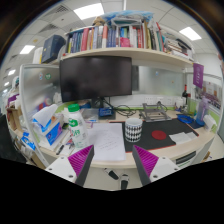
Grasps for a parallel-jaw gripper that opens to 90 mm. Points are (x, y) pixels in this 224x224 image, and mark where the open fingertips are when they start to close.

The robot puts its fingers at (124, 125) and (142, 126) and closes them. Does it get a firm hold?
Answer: Yes

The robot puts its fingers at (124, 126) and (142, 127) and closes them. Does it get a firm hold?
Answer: Yes

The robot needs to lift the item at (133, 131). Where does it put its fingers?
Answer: [[124, 126], [142, 127]]

